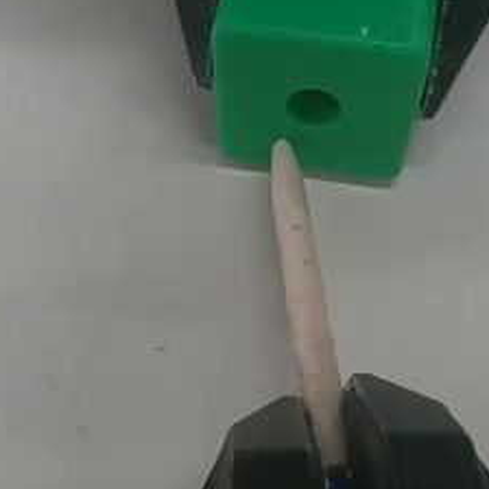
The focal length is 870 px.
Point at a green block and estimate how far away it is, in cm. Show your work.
Position in the image: (326, 9)
Opposite edges: (216, 16), (431, 42)
Span in the image = √((431 − 216)² + (42 − 16)²) = 217 px
Real span ≈ 2.7 cm
Distance from the camera = focal length × real span / span in the image = 870 × 2.7 / 217 = 10.8 cm
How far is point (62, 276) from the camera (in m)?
0.127
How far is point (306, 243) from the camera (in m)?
0.121
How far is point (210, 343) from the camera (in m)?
0.122
